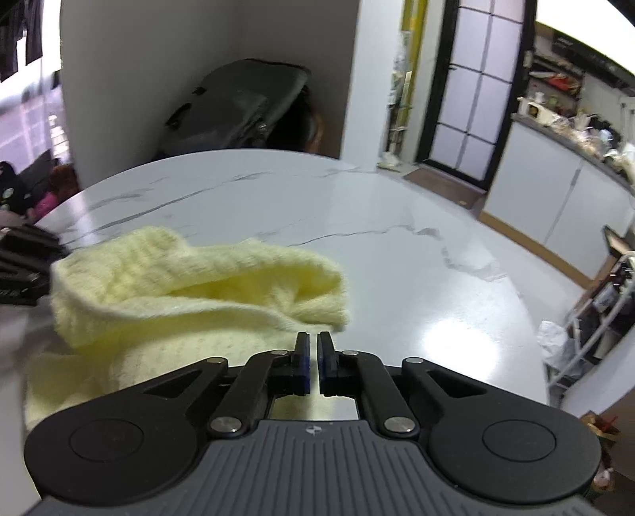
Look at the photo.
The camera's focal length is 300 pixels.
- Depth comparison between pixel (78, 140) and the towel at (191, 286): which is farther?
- Pixel (78, 140).
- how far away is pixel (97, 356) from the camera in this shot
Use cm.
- About 10.4 cm.
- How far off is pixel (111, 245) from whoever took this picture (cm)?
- About 13.5 cm.
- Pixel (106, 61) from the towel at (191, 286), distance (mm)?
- About 863 mm.
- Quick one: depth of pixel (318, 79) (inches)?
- About 28.0 in.
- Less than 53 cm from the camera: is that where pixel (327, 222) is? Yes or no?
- Yes.
